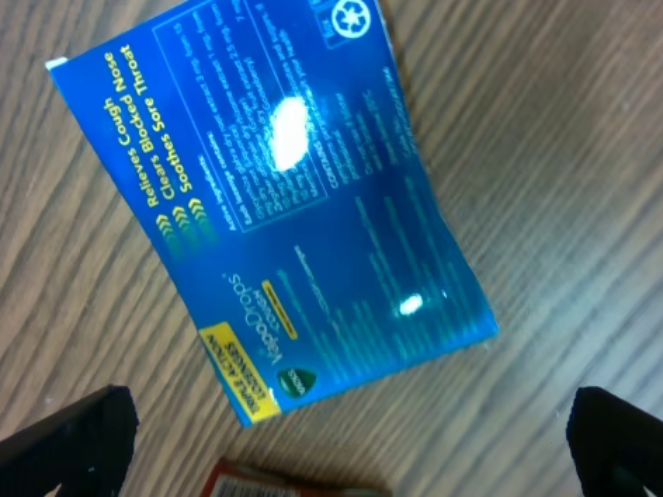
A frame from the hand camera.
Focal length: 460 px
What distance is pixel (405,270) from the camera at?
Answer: 11.8 centimeters.
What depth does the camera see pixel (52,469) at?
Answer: 7.2 centimeters.
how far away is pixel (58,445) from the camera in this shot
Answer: 7.3 centimeters.
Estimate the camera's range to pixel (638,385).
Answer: 15.8 centimeters.
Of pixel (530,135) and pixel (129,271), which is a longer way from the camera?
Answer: Pixel (129,271).
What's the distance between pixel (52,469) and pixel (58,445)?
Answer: 0.3 centimeters.
